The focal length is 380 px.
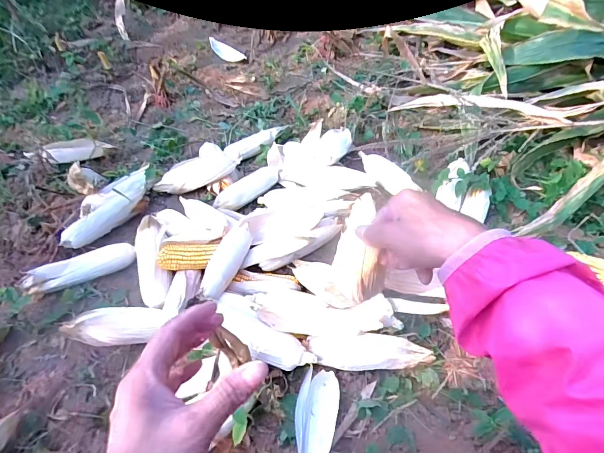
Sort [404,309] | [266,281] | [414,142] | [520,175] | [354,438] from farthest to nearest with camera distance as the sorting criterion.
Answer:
1. [414,142]
2. [520,175]
3. [266,281]
4. [404,309]
5. [354,438]

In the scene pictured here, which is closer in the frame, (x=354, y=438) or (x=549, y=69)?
(x=354, y=438)

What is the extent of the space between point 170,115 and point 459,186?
3.066 ft

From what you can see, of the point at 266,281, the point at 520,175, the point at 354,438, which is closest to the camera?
the point at 354,438

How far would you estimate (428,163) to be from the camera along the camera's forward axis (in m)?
1.009

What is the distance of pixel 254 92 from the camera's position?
132.1 centimetres

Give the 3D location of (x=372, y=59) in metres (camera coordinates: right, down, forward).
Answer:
(0.252, -0.593, 1.340)

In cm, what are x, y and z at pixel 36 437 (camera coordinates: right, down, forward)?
(-45.5, 36.1, 66.5)

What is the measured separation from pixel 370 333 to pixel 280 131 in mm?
663

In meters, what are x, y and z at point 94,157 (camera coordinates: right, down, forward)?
(-0.589, -0.197, 1.096)

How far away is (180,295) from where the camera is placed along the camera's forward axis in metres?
0.745

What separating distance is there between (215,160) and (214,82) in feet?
1.878

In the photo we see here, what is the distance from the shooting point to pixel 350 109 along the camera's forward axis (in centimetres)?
113.5

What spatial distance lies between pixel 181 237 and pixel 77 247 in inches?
9.80

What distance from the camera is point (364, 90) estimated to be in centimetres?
116.6

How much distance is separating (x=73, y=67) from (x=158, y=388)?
1566 mm

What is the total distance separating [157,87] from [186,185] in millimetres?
479

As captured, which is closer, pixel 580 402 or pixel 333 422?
pixel 580 402

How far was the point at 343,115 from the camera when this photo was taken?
114.6 centimetres

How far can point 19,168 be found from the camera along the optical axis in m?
1.104

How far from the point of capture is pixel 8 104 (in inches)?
54.41

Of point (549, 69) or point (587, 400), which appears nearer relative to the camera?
point (587, 400)

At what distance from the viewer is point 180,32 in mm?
1680
